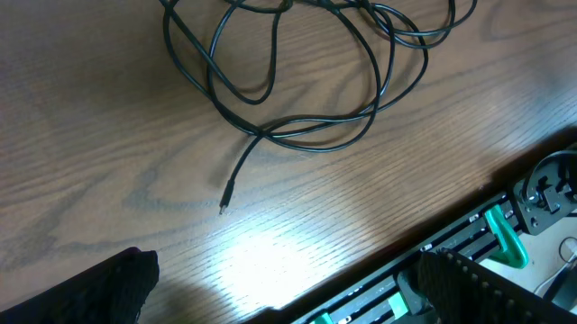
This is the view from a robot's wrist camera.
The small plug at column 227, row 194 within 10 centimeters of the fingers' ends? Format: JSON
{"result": false}
